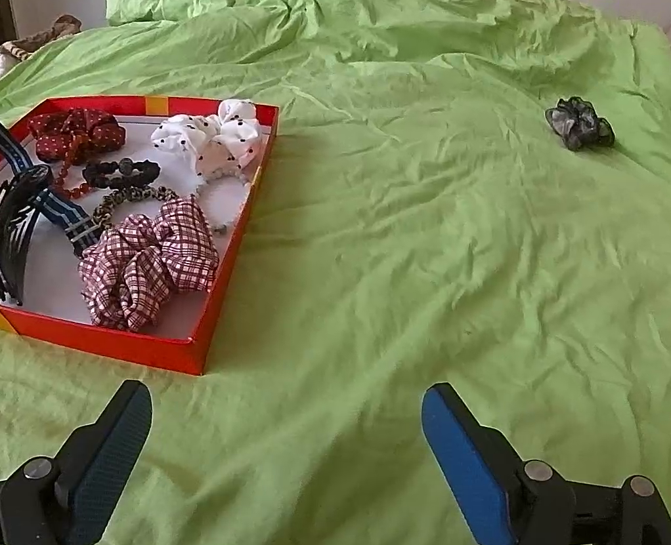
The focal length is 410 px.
The lone dark green scrunchie at pixel x=579, y=125 — depth in millimeters?
=> 441
I'd like the distance from the camera to pixel x=123, y=244. In millimeters, please.
=> 197
At what distance from the camera does pixel x=164, y=256 appear in millimeters?
=> 195
Distance between the lone dark green scrunchie at pixel x=579, y=125 and pixel x=0, y=464 please
In millimeters, please.
=> 646
Which of these is closer to the viewer: pixel x=324, y=300 or pixel x=178, y=230?
=> pixel x=178, y=230
Find which of pixel x=184, y=519 and pixel x=215, y=10 lies farther from the camera.
=> pixel x=215, y=10
Find the real distance, not the image one, between pixel x=123, y=244 and pixel x=164, y=256. In millimeters, please.
=> 28
